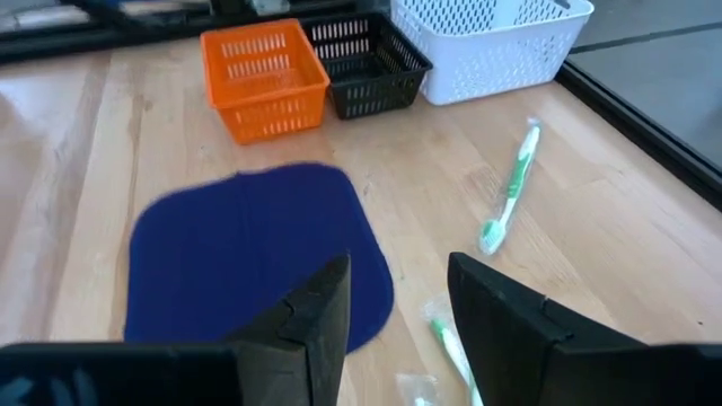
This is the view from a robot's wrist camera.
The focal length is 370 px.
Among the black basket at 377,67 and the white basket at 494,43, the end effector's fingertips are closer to the white basket.
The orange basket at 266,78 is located 40.7cm from the end effector's fingertips.
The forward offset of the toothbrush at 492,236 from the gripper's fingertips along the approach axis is 16.6cm.
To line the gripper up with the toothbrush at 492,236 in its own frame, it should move 9.2cm right and 6.9cm down.
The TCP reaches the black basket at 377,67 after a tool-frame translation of 0.8cm right, 5.7cm up and 41.3cm forward.
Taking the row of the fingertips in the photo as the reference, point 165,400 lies below it.
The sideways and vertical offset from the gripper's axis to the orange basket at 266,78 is 13.1cm left and 4.4cm up.
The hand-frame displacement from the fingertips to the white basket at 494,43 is 12.1cm right, 8.0cm up and 30.1cm forward.
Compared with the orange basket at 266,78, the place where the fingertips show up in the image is lower.
